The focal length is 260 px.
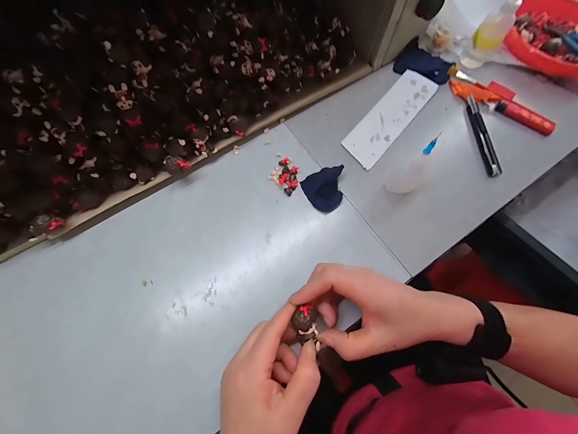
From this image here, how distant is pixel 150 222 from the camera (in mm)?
314

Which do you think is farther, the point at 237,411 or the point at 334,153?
the point at 334,153

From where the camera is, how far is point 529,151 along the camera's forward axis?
0.36 meters

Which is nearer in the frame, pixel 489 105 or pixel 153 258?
pixel 153 258

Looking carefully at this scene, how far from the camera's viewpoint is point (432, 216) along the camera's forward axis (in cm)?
33.0

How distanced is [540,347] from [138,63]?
507 mm

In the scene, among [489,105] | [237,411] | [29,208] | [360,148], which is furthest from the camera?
[489,105]

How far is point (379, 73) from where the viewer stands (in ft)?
1.34

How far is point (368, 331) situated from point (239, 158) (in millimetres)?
259

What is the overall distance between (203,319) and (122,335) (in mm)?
82

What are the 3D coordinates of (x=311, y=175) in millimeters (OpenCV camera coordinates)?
(29, -54, 330)

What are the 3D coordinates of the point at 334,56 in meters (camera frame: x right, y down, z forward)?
(0.069, -0.242, 0.384)

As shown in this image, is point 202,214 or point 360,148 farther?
point 360,148

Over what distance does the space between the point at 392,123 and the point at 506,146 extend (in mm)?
159

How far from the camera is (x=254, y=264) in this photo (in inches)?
11.77

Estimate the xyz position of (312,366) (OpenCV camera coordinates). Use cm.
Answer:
(2.0, 12.5, 21.4)

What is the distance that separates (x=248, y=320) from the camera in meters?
0.27

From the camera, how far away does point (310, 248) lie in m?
0.31

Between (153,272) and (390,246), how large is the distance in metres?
0.28

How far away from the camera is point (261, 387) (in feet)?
0.66

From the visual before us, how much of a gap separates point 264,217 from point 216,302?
0.11 meters

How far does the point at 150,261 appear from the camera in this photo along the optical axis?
0.972ft

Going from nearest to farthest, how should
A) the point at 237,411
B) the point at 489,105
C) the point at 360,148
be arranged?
1. the point at 237,411
2. the point at 360,148
3. the point at 489,105
